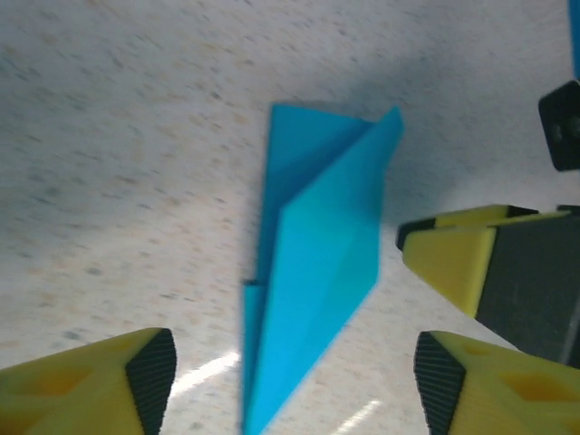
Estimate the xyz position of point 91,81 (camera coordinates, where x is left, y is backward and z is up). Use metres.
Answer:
(0.082, -0.144, 0.056)

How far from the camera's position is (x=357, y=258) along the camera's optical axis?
21.6 centimetres

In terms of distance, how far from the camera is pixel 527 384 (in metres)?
0.07

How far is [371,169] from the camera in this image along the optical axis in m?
0.21

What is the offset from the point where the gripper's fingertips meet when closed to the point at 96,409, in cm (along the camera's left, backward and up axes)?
(3.4, 3.3, 0.1)

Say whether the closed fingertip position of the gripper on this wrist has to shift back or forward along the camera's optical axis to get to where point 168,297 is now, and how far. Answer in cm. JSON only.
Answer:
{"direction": "forward", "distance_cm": 6.9}

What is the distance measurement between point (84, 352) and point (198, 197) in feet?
0.34

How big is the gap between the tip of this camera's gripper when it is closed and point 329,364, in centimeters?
13.8

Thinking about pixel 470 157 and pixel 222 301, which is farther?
pixel 470 157

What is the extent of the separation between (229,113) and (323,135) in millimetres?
58

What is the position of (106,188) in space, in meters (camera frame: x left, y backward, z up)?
(0.077, -0.148, 0.012)

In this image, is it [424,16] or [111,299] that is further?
[424,16]

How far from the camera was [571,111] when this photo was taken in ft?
0.56

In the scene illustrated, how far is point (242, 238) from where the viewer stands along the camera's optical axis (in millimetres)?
183

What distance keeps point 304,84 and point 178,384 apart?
0.17 metres

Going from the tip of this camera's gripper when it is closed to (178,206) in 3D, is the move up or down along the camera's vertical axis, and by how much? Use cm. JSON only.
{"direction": "up", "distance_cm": 3.9}

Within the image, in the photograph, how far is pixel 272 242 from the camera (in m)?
0.19

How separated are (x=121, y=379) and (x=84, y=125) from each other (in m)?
0.11

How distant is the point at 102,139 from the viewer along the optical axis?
147mm

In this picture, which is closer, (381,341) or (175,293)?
(175,293)

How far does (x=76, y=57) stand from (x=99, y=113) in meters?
0.02

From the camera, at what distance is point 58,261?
13.8 cm

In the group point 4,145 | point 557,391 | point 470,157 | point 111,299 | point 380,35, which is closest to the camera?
point 557,391

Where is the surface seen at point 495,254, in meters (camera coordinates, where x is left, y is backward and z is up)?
(-0.076, -0.129, -0.014)

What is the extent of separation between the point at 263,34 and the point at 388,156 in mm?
102

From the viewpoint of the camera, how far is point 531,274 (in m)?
0.12

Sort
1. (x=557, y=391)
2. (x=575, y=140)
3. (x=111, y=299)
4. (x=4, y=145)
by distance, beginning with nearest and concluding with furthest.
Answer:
(x=557, y=391)
(x=4, y=145)
(x=111, y=299)
(x=575, y=140)
